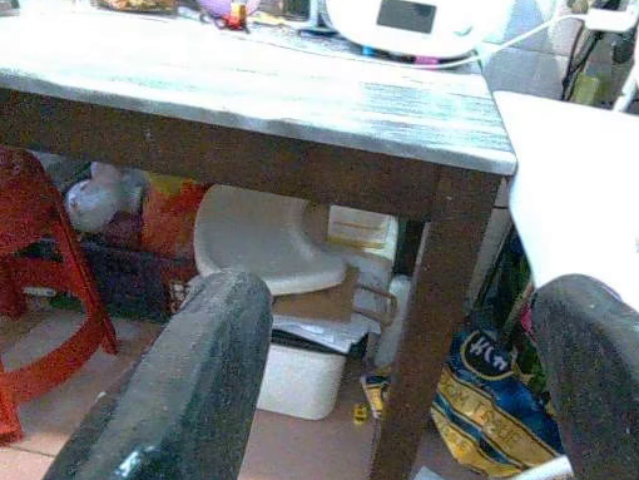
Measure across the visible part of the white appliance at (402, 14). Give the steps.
True size ≈ 25.1 cm
Edge pixels: (330, 14), (493, 14)
Size in pixels = 493 − 330 = 163 px
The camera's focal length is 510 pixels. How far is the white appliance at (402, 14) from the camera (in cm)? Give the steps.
Depth = focal length × true size ÷ size in pixels = 510 × 25.1 ÷ 163 = 78.5 cm
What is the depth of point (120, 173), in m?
1.144
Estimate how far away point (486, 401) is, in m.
0.870
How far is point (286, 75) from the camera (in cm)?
60.7
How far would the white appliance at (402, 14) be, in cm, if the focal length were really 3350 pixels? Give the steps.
Depth = focal length × true size ÷ size in pixels = 3350 × 25.1 ÷ 163 = 515.9 cm
